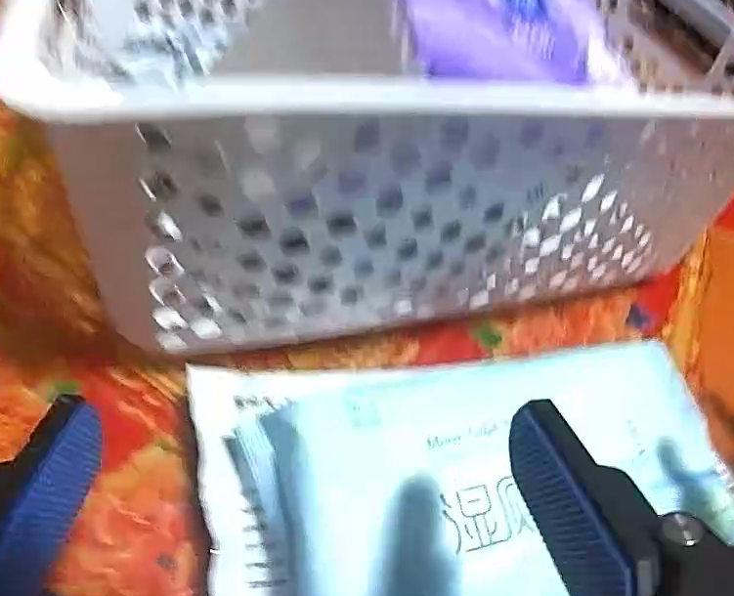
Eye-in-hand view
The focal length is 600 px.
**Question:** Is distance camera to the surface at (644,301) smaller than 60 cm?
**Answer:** Yes

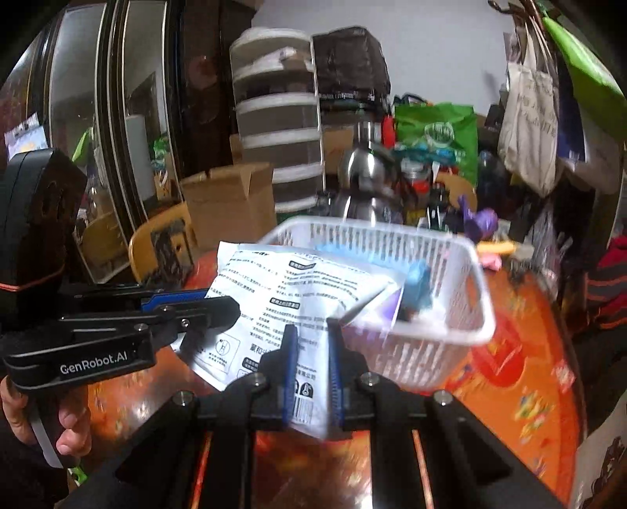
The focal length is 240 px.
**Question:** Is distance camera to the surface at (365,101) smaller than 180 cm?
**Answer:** Yes

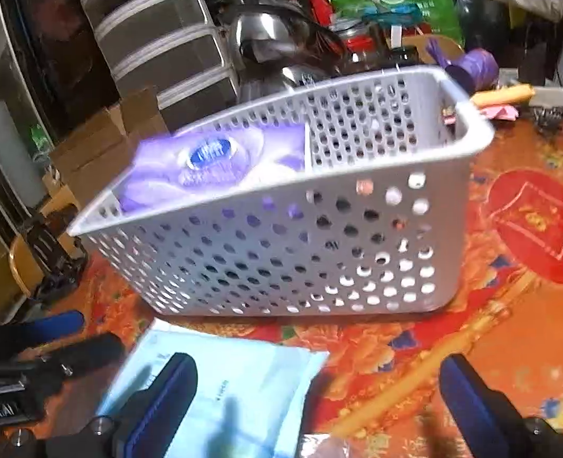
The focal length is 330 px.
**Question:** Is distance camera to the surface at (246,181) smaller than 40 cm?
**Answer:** Yes

